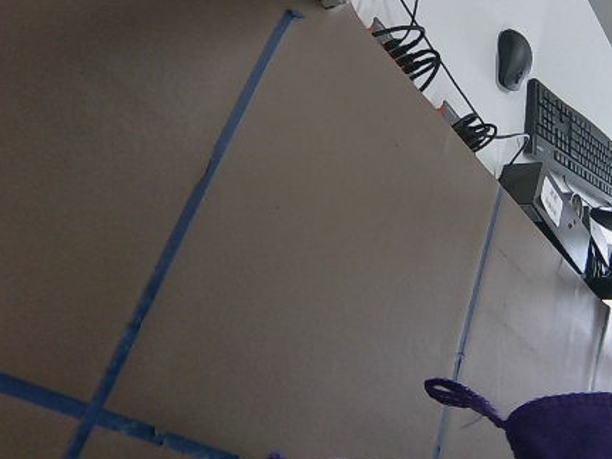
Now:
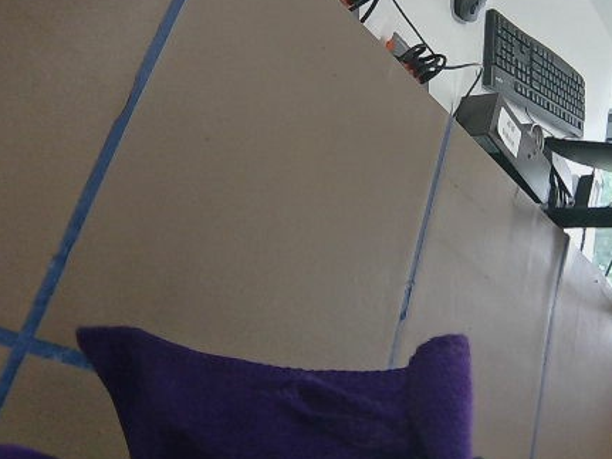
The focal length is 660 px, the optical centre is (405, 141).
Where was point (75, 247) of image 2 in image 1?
[151, 316]
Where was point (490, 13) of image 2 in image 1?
[532, 82]
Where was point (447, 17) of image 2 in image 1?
[492, 86]
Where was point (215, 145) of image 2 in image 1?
[283, 213]
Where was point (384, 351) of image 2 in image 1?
[433, 427]
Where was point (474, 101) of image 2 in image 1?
[518, 170]
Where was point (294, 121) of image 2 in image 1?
[356, 190]
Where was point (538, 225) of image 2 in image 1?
[581, 296]
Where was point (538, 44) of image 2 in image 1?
[577, 114]
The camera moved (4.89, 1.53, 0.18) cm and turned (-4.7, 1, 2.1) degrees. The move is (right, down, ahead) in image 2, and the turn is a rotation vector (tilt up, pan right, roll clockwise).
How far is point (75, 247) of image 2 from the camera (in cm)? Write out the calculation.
Match in image 1: (151, 316)
Lens distortion: small
Without the rotation = (151, 316) rotated by (4.7, -1, -2.1) degrees = (148, 269)
Disparity in x = 148 - 75 = 73 px
Pixels from centre = 148 - 405 = -257 px
Depth = (focal length × move right - pixels from centre × move ahead) / disparity = (660 × 4.89 - (-257) × 0.18) / 73 = (3227.4 - (-46.26)) / 73 = 3273.66 / 73 = 44.8 cm
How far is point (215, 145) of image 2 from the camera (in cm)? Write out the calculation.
Match in image 1: (283, 213)
Lens distortion: small
Without the rotation = (283, 213) rotated by (4.7, -1, -2.1) degrees = (274, 163)
Disparity in x = 274 - 215 = 59 px
Pixels from centre = 274 - 405 = -131 px
Depth = (focal length × move right - pixels from centre × move ahead) / disparity = (660 × 4.89 - (-131) × 0.18) / 59 = (3227.4 - (-23.58)) / 59 = 3250.98 / 59 = 55.1 cm
